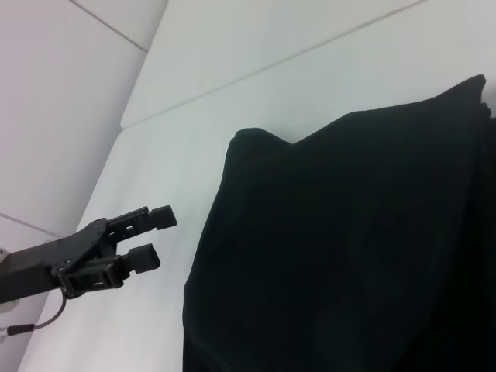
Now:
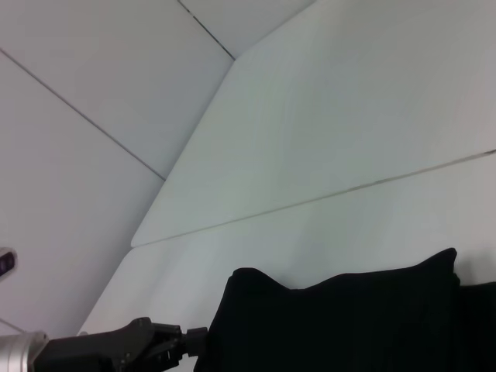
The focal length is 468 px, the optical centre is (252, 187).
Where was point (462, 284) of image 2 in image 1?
[492, 115]
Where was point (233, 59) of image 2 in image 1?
out of view
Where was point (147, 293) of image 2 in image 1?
[144, 171]
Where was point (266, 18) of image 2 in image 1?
out of view
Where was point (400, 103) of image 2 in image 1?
out of view
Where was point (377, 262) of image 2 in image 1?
[390, 105]
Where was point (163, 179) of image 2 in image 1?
[145, 51]
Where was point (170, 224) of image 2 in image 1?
[158, 98]
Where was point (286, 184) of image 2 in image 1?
[281, 35]
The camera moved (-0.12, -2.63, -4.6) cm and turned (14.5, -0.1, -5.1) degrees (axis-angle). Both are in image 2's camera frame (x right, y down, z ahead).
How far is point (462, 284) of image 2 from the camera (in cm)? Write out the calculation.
Match in image 1: (492, 115)
Lens distortion: small
Corrected for the turn = (492, 115) rotated by (-14.5, 0.1, 5.1) degrees = (493, 256)
Parallax in x = 493 - 462 = 31 px
Pixels from centre = 493 - 252 = 241 px
Depth = (focal length * move right - pixels from centre * move ahead) / parallax = (468 * (-0.12) - 241 * (-4.6)) / 31 = (-56.16 - (-1108.6)) / 31 = 1052.44 / 31 = 33.9 cm
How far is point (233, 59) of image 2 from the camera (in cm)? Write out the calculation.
Match in image 1: out of view, so can't triangulate
Depth by eye: about 117.3 cm
